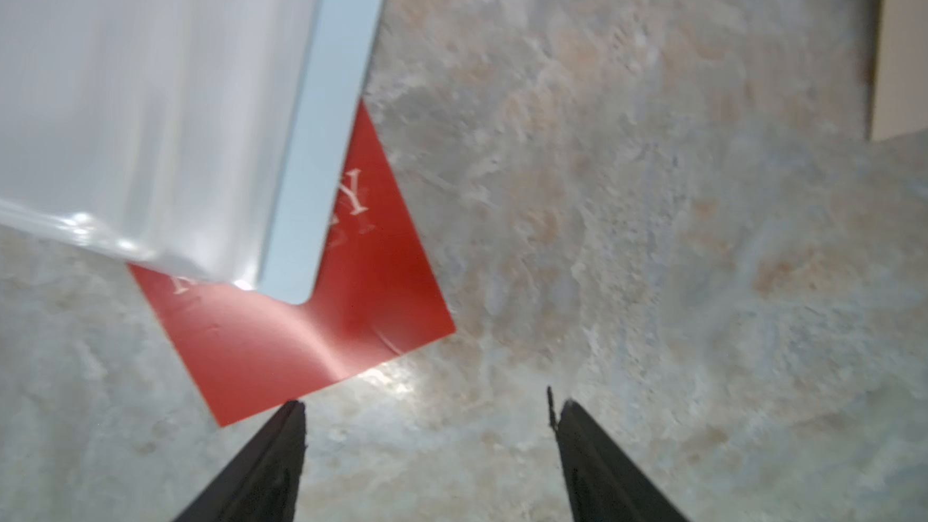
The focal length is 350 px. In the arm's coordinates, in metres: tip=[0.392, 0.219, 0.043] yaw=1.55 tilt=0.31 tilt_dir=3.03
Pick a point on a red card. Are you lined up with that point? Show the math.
Red card: at (265, 350)
Where the gripper would land: (437, 349)
Gap right in the image: about -0.062 m
Gap up in the image: about 0.001 m
Image right, in the arm's axes = (cos(yaw), sin(yaw)) = (cos(1.55), sin(1.55)) = (0.021, 1.000)
Image up, in the arm's axes = (-sin(yaw), cos(yaw)) = (-1.000, 0.021)
Move = gap right * image right + gap up * image up = -0.062 * (0.021, 1.000) + 0.001 * (-1.000, 0.021) = (-0.002, -0.062) m
Target = tip + move = (0.392, 0.219) + (-0.002, -0.062) = (0.390, 0.157) m
Length of the move = sqrt((-0.002)^2 + (-0.062)^2) = 0.062 m
Lined up (within 0.02 m)? 0.062 >= 0.02, so no
